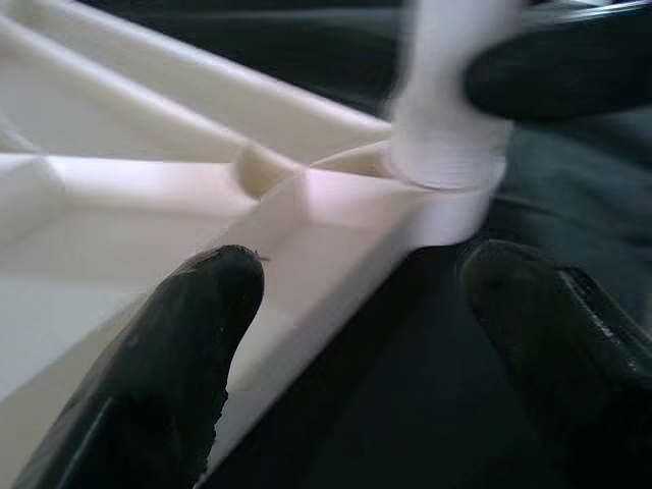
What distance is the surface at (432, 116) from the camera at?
About 15.8 cm from the camera.

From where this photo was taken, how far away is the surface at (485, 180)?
Depth: 18.4 cm.

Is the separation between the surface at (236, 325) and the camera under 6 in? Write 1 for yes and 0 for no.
1

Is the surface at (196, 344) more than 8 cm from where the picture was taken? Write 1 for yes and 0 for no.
0

